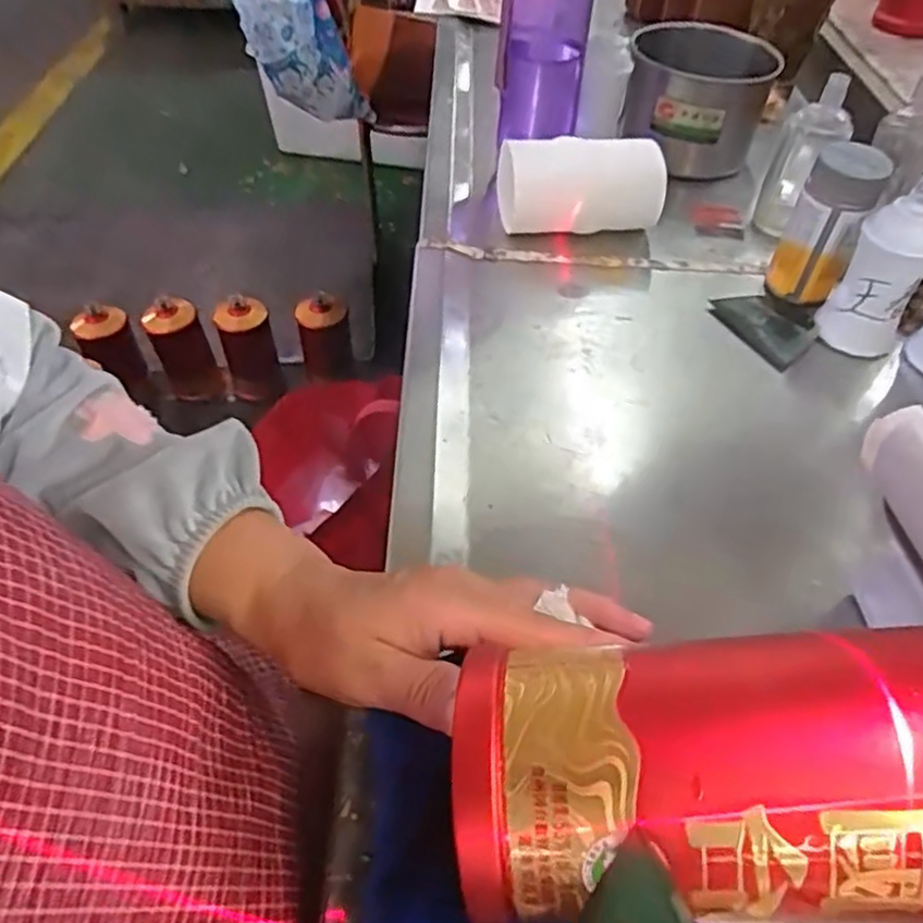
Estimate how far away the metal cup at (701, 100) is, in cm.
70.2
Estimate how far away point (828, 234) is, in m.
0.52
